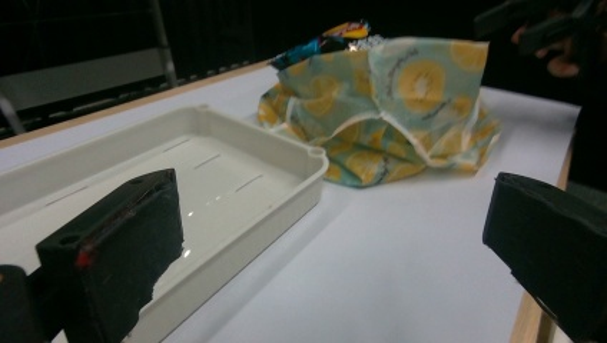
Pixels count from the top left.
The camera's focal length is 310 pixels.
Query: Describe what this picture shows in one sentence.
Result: Between two dark gripper fingers, a pale plastic tray and a crumpled green cloth item with a yellow fruit pattern sit on a white tabletop, with a shiny blue wrapper behind.
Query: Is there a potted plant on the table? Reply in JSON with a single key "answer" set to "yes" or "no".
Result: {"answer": "no"}
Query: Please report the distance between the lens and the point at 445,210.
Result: ~11.1 inches
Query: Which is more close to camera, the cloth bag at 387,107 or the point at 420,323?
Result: the point at 420,323
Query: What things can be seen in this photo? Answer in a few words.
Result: A tray, patterned cloth, a shiny wrapper, a table and gripper fingers.
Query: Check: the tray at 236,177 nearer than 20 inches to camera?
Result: yes
